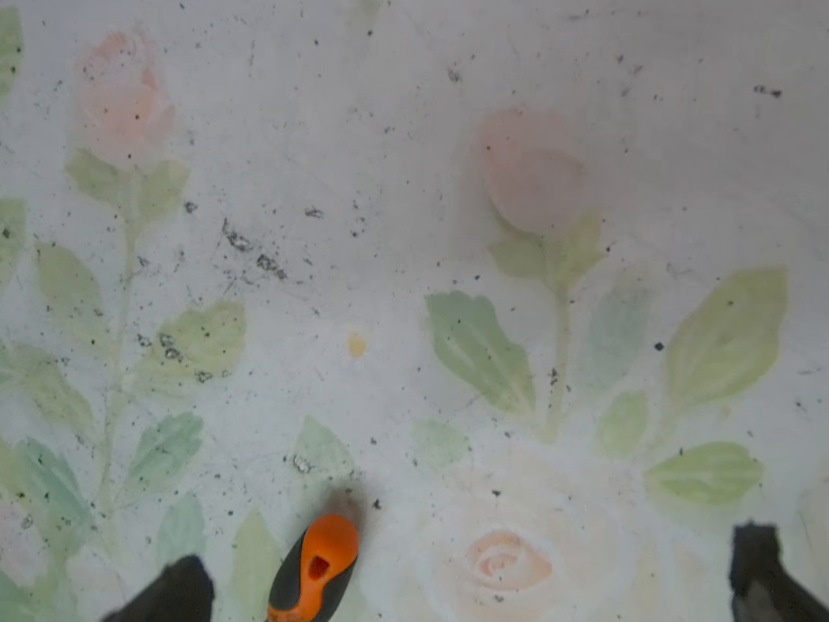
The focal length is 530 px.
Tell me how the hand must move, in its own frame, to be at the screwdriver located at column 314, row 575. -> 2.1 inches to the left, 3.3 inches down, 2.4 inches forward
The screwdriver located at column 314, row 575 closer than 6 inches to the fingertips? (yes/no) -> yes
